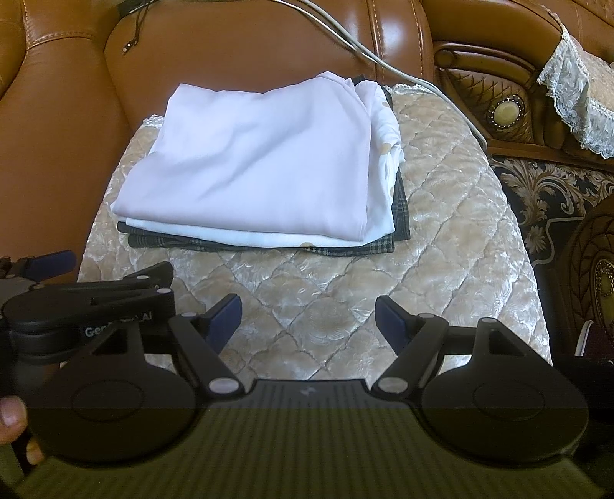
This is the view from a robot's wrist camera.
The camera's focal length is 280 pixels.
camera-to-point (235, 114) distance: 11.6 inches
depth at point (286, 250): 10.0 inches
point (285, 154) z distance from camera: 9.4 inches
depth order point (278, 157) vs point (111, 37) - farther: Point (111, 37)
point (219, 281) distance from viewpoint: 9.7 inches
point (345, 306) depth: 8.8 inches
